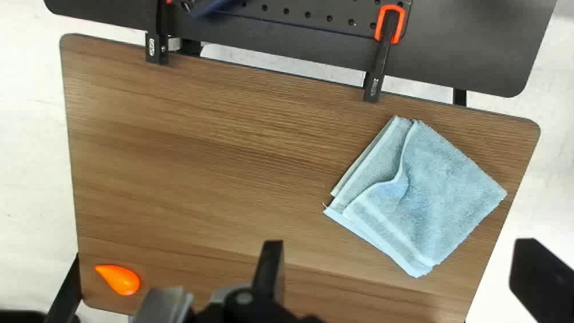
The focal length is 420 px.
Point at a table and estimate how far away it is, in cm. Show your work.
Location: (192, 161)
Edge pixels: (71, 168), (493, 247)
Size in pixels = sqrt((493 - 71)^2 + (247 - 168)^2) = 429 px
Actual size ≈ 62.5 cm
Distance = focal length * actual size / size in pixels = 420 * 62.5 / 429 = 61.2 cm
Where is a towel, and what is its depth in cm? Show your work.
Location: (438, 189)
Edge pixels: (360, 156), (464, 240)
Size in pixels = sqrt((464 - 360)^2 + (240 - 156)^2) = 134 px
Actual size ≈ 18.3 cm
Distance = focal length * actual size / size in pixels = 420 * 18.3 / 134 = 57.4 cm
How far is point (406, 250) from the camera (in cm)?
59.2
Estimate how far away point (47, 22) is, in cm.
112.5
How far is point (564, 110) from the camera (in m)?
1.100
